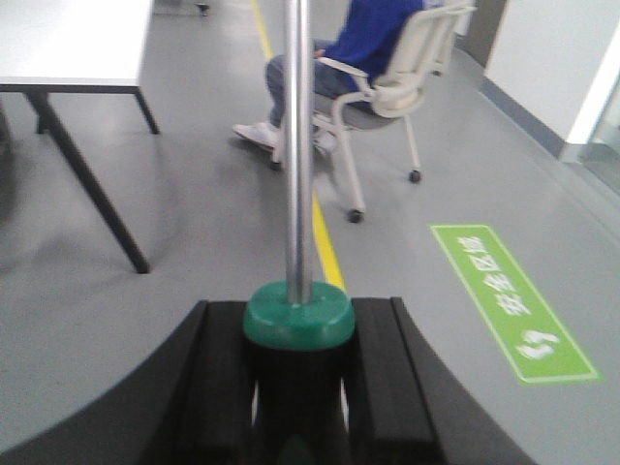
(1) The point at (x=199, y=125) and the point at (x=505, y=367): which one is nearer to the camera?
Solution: the point at (x=505, y=367)
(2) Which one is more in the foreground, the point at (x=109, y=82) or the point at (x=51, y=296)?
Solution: the point at (x=109, y=82)
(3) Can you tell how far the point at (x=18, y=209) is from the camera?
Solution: about 5.8 ft
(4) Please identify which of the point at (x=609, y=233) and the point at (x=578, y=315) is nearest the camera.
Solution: the point at (x=578, y=315)
